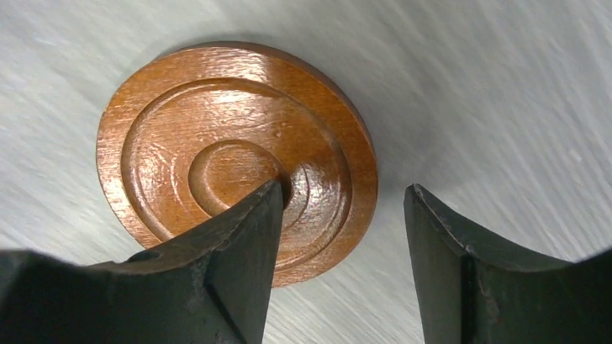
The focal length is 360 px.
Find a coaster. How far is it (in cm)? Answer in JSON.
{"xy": [227, 119], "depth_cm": 13.3}
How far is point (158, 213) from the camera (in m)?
0.148
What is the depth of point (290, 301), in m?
0.185
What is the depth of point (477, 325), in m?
0.067
